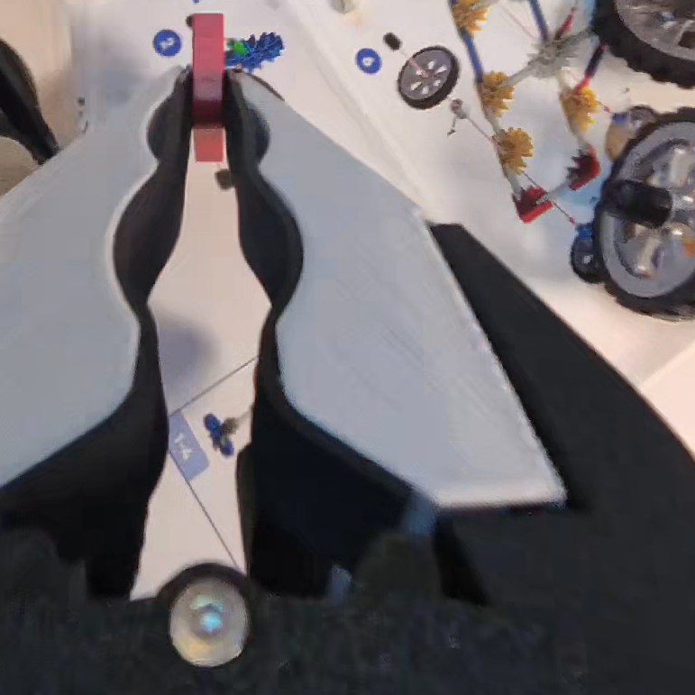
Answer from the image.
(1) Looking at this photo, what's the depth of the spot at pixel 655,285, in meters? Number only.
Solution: 0.163
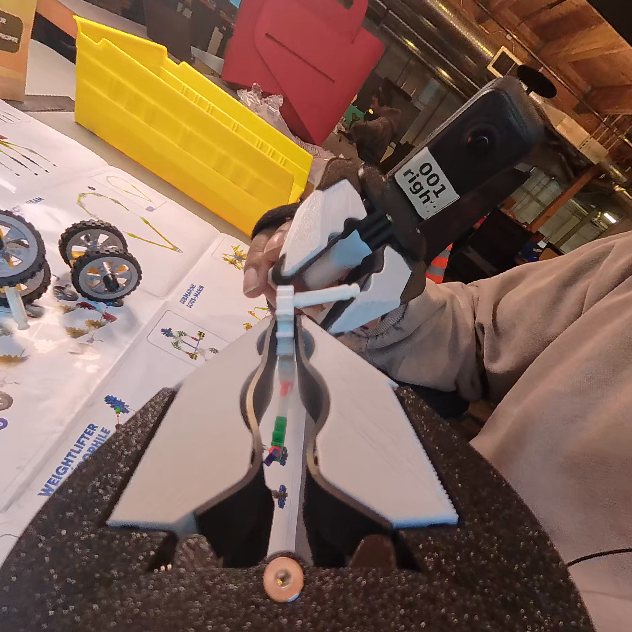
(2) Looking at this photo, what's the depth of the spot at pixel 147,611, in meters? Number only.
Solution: 0.042
